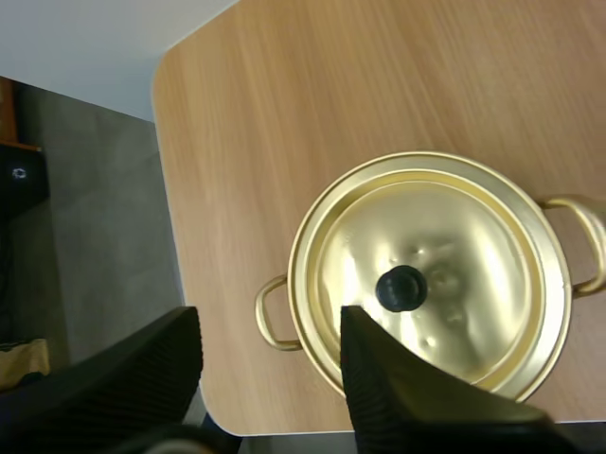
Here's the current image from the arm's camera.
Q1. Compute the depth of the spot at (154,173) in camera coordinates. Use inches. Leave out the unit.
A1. 62.0

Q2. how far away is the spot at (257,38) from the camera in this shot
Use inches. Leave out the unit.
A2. 15.5

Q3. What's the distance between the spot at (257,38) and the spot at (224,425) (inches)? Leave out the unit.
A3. 16.5

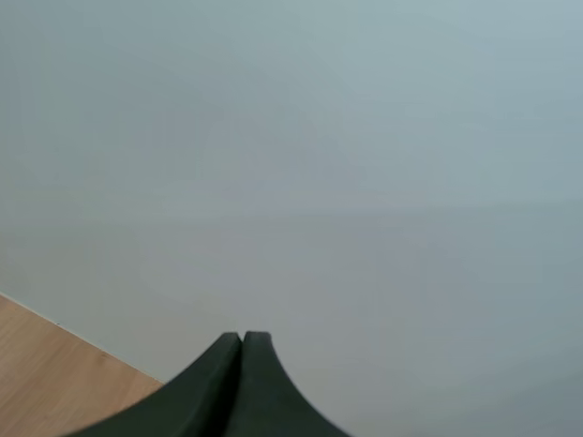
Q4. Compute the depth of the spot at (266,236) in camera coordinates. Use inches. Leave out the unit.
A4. 15.6

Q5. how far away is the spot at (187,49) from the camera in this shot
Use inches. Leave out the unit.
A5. 13.0

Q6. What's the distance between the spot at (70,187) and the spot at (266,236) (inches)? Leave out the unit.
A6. 8.1

